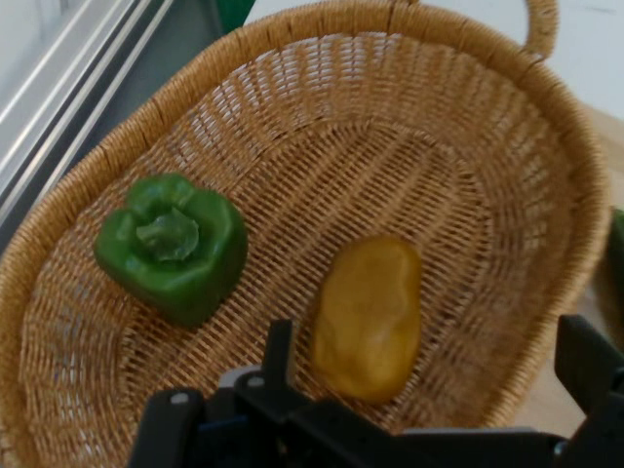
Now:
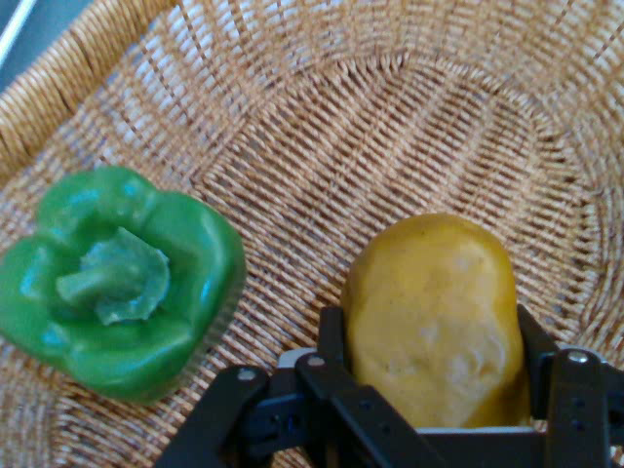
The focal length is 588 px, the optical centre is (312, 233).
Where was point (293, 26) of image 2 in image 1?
[296, 100]
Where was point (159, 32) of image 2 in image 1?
[206, 101]
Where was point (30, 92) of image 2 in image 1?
[126, 132]
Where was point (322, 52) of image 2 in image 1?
[315, 116]
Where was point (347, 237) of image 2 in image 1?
[321, 234]
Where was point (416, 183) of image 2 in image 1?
[372, 202]
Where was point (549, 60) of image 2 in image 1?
[468, 125]
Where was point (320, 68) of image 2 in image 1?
[313, 127]
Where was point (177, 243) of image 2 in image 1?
[204, 216]
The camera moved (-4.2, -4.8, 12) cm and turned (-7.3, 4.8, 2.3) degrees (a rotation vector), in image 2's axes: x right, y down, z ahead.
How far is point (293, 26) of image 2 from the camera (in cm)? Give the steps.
Same point in image 1: (296, 100)
Lens distortion: small
Corrected for the turn = (296, 100) rotated by (7.3, -4.8, -2.3) degrees = (238, 19)
Shift in x = 238 - 293 = -55 px
Pixels from centre = 238 - 312 = -74 px
Depth = (focal length × move right - pixels from centre × move ahead) / shift = (588 × (-4.2) - (-74) × 12) / (-55) = (-2469.6 - (-888)) / (-55) = -1581.6 / (-55) = 28.8 cm
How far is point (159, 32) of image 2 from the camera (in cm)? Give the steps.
Same point in image 1: (206, 101)
Lens distortion: small
Corrected for the turn = (206, 101) rotated by (7.3, -4.8, -2.3) degrees = (142, 22)
Shift in x = 142 - 159 = -17 px
Pixels from centre = 142 - 312 = -170 px
Depth = (focal length × move right - pixels from centre × move ahead) / shift = (588 × (-4.2) - (-170) × 12) / (-17) = (-2469.6 - (-2040)) / (-17) = -429.6 / (-17) = 25.3 cm
